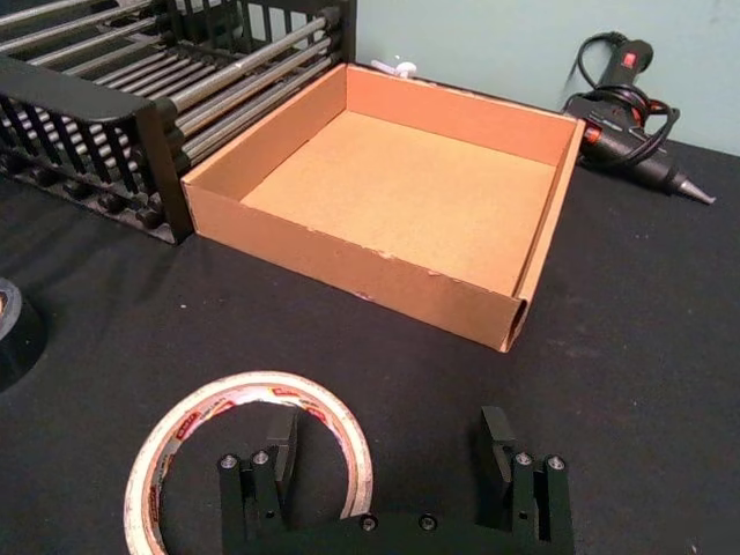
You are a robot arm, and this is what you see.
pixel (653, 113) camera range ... 35.5 cm.
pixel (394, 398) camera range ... 20.9 cm.
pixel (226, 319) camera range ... 23.7 cm.
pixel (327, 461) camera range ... 18.8 cm.
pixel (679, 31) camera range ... 35.5 cm.
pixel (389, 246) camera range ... 27.8 cm.
